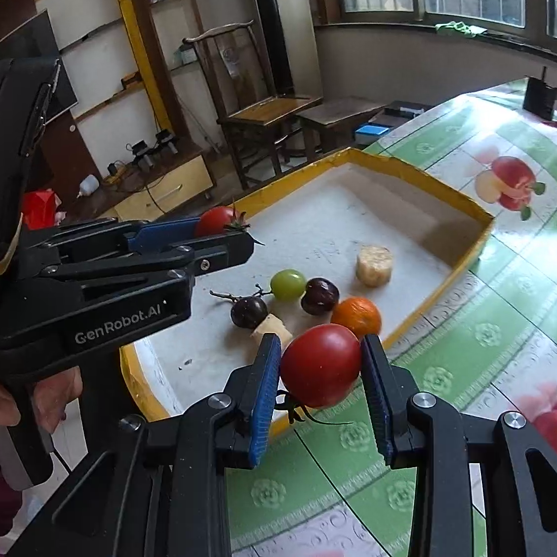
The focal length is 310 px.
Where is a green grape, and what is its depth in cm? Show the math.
Location: (288, 284)
Opposite edges: (270, 285), (305, 285)
Span in the image = 305 − 270 = 35 px
Real span ≈ 2.7 cm
Distance from the camera = focal length × real span ÷ span in the image = 310 × 2.7 ÷ 35 = 23.9 cm
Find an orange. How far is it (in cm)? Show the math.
Location: (357, 312)
Opposite edges: (338, 303), (380, 329)
Span in the image = √((380 − 338)² + (329 − 303)²) = 49 px
Real span ≈ 3.3 cm
Distance from the camera = focal length × real span ÷ span in the image = 310 × 3.3 ÷ 49 = 20.9 cm
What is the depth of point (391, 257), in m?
0.245
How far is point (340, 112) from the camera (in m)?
1.254
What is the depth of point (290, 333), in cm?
22.7
